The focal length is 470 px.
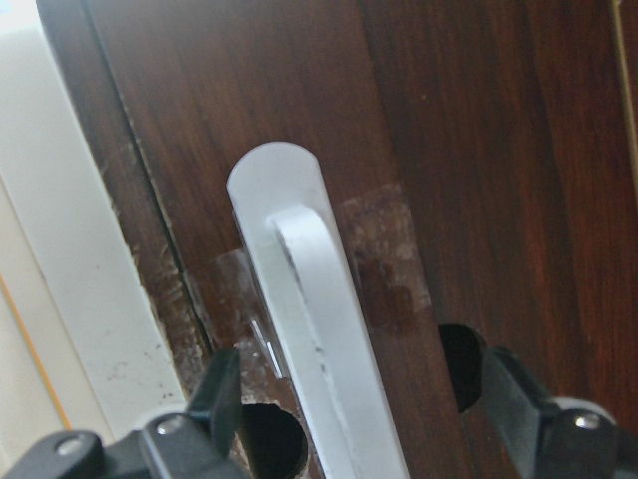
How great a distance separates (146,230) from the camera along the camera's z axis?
0.144 metres

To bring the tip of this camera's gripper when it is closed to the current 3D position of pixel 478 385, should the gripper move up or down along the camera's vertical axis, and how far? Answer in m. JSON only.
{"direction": "down", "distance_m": 0.020}

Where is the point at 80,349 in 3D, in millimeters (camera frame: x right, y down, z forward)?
(-81, 37, 152)

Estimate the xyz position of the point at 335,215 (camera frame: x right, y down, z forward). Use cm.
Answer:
(0.3, -0.8, 15.6)

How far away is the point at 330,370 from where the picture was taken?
0.126 m

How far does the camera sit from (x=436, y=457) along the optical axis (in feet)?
0.594

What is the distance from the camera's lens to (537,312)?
186mm

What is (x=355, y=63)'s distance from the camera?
5.95 inches

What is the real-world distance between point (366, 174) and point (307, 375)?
70mm

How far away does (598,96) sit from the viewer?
0.177 meters

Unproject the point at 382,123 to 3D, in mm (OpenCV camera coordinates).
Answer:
(18, -38, 156)

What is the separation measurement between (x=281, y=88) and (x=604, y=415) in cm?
12.2

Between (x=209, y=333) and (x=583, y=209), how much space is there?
0.149m

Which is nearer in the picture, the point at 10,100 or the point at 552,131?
the point at 10,100

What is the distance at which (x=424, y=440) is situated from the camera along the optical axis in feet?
0.586

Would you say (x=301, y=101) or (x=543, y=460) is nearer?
(x=543, y=460)

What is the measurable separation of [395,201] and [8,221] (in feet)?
0.401

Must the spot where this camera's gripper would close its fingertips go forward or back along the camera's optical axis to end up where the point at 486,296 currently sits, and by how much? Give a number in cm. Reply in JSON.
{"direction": "forward", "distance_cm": 2.0}

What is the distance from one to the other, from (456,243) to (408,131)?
0.149 ft

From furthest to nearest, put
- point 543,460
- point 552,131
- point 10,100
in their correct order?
point 552,131 > point 10,100 > point 543,460

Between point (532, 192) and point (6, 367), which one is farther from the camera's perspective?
point (532, 192)

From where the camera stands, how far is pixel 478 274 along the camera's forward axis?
17.7 cm

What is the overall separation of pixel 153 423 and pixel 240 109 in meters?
0.091

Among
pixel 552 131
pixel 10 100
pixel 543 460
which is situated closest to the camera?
pixel 543 460

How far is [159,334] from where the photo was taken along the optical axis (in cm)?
15.7

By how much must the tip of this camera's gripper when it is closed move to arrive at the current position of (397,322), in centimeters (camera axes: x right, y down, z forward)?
(1.4, -0.8, 0.9)

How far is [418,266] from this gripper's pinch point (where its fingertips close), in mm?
36
